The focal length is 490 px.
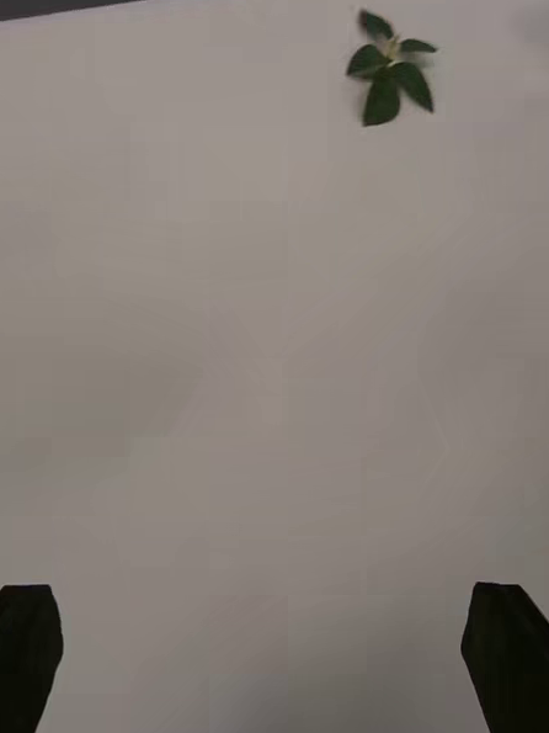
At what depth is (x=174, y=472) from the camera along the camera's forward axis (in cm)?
26.2

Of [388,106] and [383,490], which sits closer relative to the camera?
[383,490]

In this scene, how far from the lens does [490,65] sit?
1.772 feet

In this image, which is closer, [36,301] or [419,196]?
[36,301]

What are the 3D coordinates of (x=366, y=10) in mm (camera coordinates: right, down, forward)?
(95, -367, 488)

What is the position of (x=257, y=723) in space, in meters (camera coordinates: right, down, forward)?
(-0.008, 0.175, 0.236)

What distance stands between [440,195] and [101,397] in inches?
13.27

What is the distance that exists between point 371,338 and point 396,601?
0.552 feet

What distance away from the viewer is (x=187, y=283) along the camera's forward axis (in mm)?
305

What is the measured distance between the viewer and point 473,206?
438 mm

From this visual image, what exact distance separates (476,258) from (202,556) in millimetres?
329

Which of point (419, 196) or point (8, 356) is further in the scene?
point (419, 196)

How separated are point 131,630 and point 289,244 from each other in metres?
0.256

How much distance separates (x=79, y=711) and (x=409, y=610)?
0.181 m

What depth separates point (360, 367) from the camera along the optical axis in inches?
13.00

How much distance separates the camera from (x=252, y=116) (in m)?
0.376

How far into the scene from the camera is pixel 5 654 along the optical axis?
0.084m

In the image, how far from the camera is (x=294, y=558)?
0.887 feet

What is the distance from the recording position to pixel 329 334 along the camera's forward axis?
0.331m

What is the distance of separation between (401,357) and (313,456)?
0.342 ft

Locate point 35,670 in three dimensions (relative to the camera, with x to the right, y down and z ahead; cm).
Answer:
(-4.6, 5.9, 9.2)
